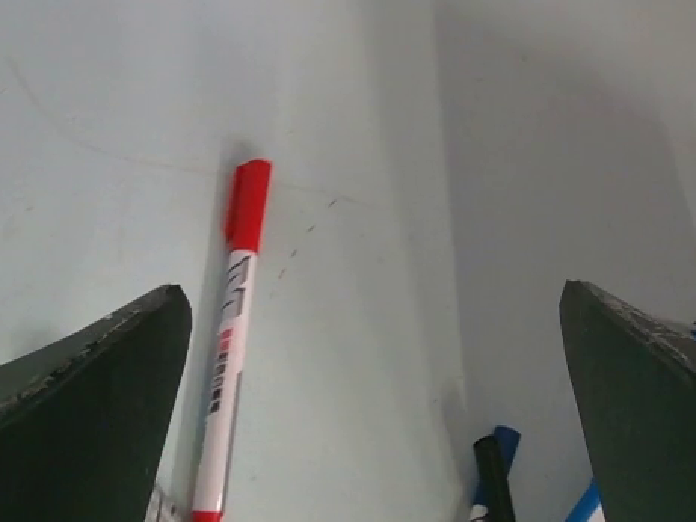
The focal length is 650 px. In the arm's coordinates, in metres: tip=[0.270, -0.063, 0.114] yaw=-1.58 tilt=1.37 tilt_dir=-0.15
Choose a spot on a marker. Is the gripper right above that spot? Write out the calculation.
Marker: at (248, 202)
Going straight down, the gripper lands at: (190, 380)
Error right in the picture ≈ 0.011 m
Error up in the picture ≈ 0.070 m
Picture right, in the arm's axes = (cos(yaw), sin(yaw)) = (cos(-1.58), sin(-1.58)) = (-0.009, -1.000)
Picture up, in the arm's axes = (-sin(yaw), cos(yaw)) = (1.000, -0.009)
Move = error right × picture right + error up × picture up = 0.011 × (-0.009, -1.000) + 0.070 × (1.000, -0.009) = (0.070, -0.012) m
Goal = tip + move = (0.270, -0.063) + (0.070, -0.012) = (0.340, -0.075) m
Length of the move = √(0.070² + (-0.012)²) = 0.071 m
Lined up (within 0.02 m)? 0.071 ≥ 0.02, so no
